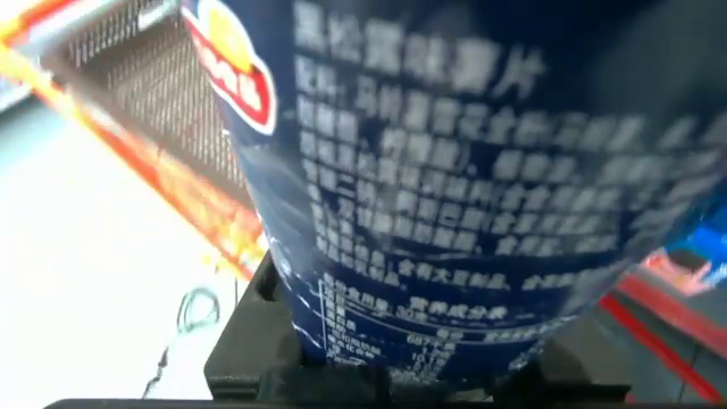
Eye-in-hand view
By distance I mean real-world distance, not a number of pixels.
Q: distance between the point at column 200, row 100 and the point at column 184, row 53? 3.7 in.
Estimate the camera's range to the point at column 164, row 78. 21.8 in.
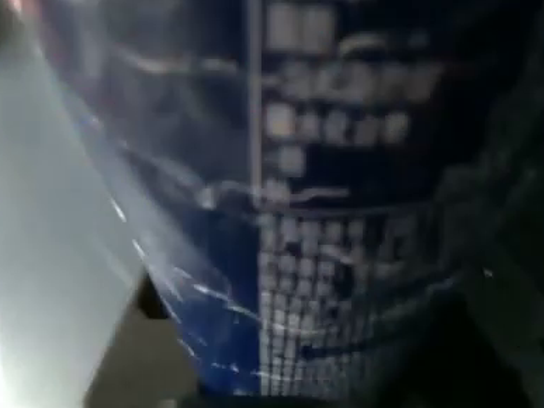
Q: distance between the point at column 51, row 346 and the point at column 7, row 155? 4.5 in.
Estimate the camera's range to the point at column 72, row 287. 7.9 in.
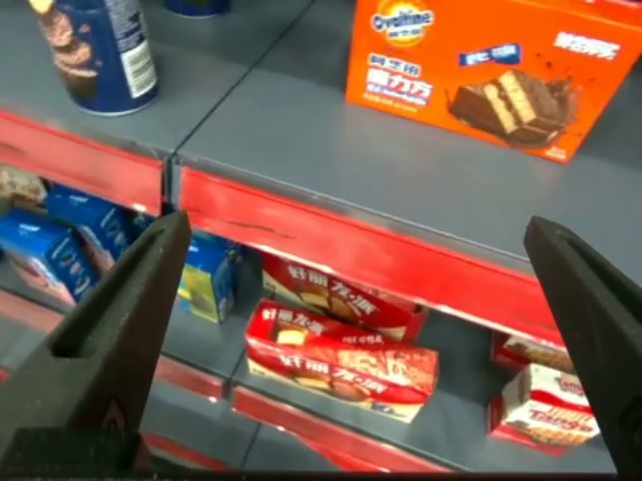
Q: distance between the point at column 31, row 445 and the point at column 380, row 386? 20.2 in.
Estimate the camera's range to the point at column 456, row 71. 11.6 in.
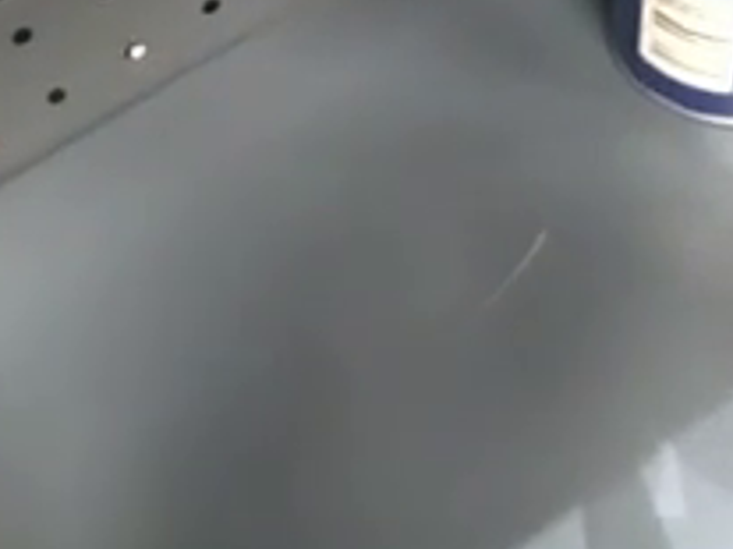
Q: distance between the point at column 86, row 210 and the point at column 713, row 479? 6.6 in.
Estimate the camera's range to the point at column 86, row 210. 12.1 in.
